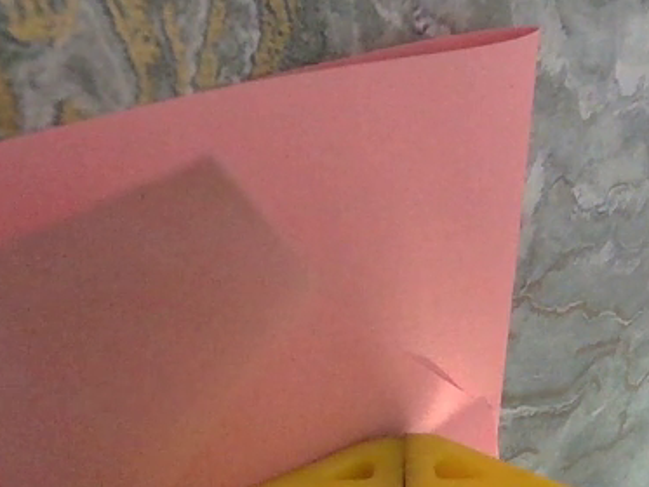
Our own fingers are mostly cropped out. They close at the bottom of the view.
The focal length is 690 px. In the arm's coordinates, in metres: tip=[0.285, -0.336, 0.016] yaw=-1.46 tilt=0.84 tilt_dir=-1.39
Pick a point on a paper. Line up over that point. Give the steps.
Paper: pixel (134, 312)
Where the gripper would land: (388, 466)
Error right in the image ≈ -0.032 m
Error up in the image ≈ 0.040 m
Image right, in the arm's axes = (cos(yaw), sin(yaw)) = (cos(-1.46), sin(-1.46)) = (0.111, -0.994)
Image up, in the arm's axes = (-sin(yaw), cos(yaw)) = (0.994, 0.111)
Move = error right * image right + error up * image up = -0.032 * (0.111, -0.994) + 0.040 * (0.994, 0.111) = (0.036, 0.036) m
Target = tip + move = (0.285, -0.336) + (0.036, 0.036) = (0.321, -0.300) m
Length of the move = sqrt(0.036^2 + 0.036^2) = 0.051 m
Lined up already (within 0.02 m)? 0.051 >= 0.02, so no
